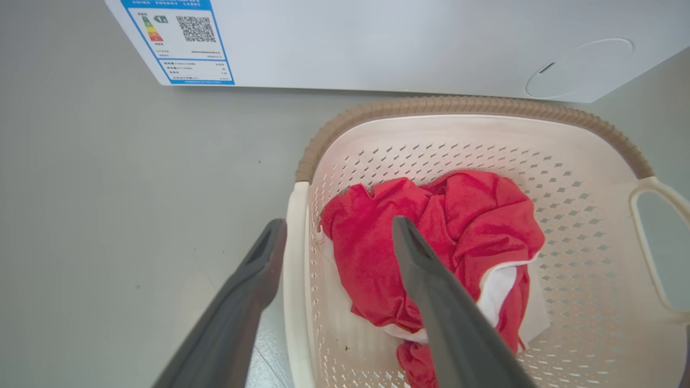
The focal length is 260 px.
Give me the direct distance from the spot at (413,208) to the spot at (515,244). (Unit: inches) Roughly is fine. 3 in
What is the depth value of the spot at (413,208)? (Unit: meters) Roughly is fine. 0.25 m
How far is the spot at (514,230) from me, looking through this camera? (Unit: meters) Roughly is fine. 0.22 m
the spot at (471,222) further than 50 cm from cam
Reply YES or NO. NO
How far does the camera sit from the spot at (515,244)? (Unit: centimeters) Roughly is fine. 21 cm
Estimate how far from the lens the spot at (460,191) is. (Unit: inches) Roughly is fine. 9 in
